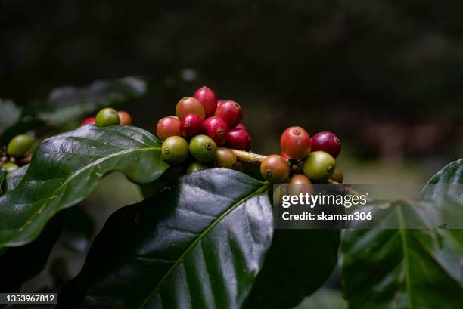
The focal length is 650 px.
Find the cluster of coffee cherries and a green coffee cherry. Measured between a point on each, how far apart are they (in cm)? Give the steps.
Cluster of coffee cherries: at (203, 132), depth ≈ 29.0 cm
Green coffee cherry: at (319, 166), depth ≈ 26.8 cm
Difference in the image plane ≈ 5.1 cm
Depth difference = 29.0 - 26.8 = 2.2 cm
Distance = √(difference in the image plane² + depth difference²) = √(5.1² + 2.2²) = 5.6 cm
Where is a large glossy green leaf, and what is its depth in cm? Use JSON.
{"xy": [89, 99], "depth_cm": 45.0}
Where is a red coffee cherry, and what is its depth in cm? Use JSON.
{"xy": [296, 143], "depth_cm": 27.4}
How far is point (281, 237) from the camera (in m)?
0.295
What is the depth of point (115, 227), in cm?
27.4
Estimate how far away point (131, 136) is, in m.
0.293
